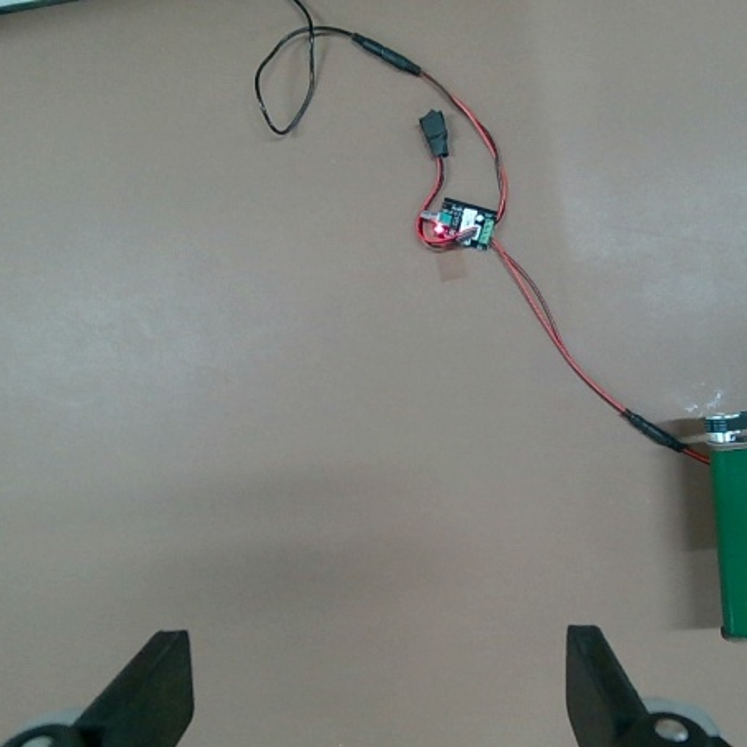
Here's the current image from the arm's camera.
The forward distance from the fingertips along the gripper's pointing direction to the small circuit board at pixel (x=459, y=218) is 406 millimeters.
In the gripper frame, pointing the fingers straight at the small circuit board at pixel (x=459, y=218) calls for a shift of 41 millimeters right and 187 millimeters up.
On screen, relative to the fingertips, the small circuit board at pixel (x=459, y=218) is higher.
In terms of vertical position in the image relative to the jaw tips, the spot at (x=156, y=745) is further down.
